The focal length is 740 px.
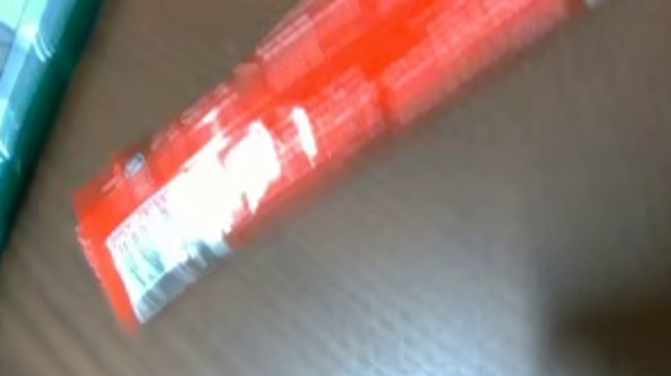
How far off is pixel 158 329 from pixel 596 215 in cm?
10.2

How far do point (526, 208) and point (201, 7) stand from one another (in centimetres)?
8.7

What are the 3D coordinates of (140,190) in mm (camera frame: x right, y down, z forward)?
(-43, 1, 163)

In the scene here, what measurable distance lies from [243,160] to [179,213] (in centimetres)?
2.0

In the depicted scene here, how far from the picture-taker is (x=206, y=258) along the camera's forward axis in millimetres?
167

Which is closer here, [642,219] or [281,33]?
[642,219]

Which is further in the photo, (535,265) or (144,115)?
(144,115)

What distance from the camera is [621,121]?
12.8 cm

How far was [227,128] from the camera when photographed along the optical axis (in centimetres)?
15.1

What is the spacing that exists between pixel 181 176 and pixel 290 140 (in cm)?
2.7

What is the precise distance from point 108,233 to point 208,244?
2.6 cm

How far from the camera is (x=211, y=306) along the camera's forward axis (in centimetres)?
16.6

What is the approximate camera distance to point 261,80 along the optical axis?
148 mm

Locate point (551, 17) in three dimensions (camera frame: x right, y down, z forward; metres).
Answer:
(0.038, -0.030, 0.135)

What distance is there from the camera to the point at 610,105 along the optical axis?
0.425 ft

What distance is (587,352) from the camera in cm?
12.8

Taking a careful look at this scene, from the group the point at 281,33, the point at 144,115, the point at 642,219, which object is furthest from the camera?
the point at 144,115

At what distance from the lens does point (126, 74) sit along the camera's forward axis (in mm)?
181

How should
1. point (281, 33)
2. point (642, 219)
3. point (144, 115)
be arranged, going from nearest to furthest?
point (642, 219), point (281, 33), point (144, 115)

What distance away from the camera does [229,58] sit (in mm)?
167

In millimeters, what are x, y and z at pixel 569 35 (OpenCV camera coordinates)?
(41, -27, 134)

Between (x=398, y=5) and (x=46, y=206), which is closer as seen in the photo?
(x=398, y=5)
